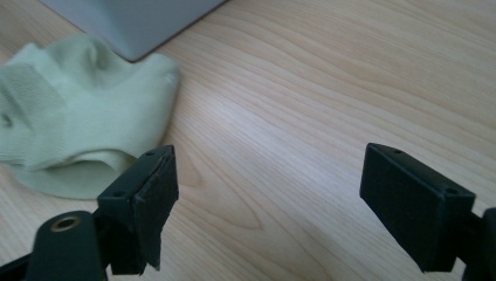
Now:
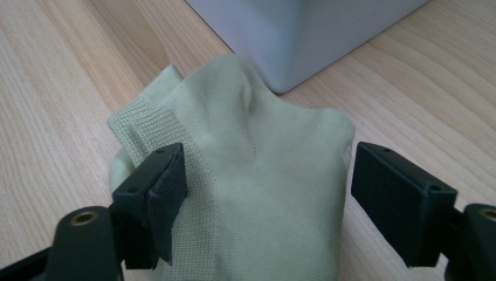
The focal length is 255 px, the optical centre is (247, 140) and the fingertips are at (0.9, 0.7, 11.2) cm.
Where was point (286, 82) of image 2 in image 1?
[133, 51]
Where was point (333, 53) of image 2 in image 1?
[167, 26]
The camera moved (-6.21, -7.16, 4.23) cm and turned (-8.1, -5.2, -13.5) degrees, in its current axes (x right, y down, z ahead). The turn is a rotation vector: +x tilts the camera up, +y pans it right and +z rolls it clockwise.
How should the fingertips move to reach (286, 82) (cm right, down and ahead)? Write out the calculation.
In image 1: (133, 51)
Lens distortion: small
Without the rotation = (133, 51) rotated by (8.1, 5.2, 13.5) degrees = (182, -11)
Parallax in x = 182 - 286 = -104 px
Pixels from centre = 182 - 247 = -65 px
Depth = (focal length * move right - pixels from centre * move ahead) / parallax = (255 * (-6.21) - (-65) * 4.23) / (-104) = (-1583.55 - (-274.95)) / (-104) = -1308.6 / (-104) = 12.6 cm
Right of the camera = (x - centre x) * depth / focal length = (286 - 247) * 12.6 / 255 = 1.9 cm
Down from the camera = (y - centre y) * depth / focal length = (82 - 140) * 12.6 / 255 = -2.9 cm
From the fingertips = (right, down, depth) - fingertips = (1.9, -2.9, 12.6) - (0.9, 0.7, 11.2) = (1.0, -3.6, 1.4) cm
Would the fingertips close on that exact spot? no
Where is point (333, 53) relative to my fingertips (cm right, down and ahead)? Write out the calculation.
In image 1: (167, 26)
Lens distortion: small
Without the rotation = (167, 26) rotated by (8.1, 5.2, 13.5) degrees = (221, -32)
Parallax in x = 221 - 333 = -112 px
Pixels from centre = 221 - 247 = -26 px
Depth = (focal length * move right - pixels from centre * move ahead) / parallax = (255 * (-6.21) - (-26) * 4.23) / (-112) = (-1583.55 - (-109.98)) / (-112) = -1473.57 / (-112) = 13.2 cm
Right of the camera = (x - centre x) * depth / focal length = (333 - 247) * 13.2 / 255 = 4.5 cm
Down from the camera = (y - centre y) * depth / focal length = (53 - 140) * 13.2 / 255 = -4.5 cm
From the fingertips = (right, down, depth) - fingertips = (4.5, -4.5, 13.2) - (0.9, 0.7, 11.2) = (3.6, -5.2, 2.0) cm
Would the fingertips close on that exact spot? no
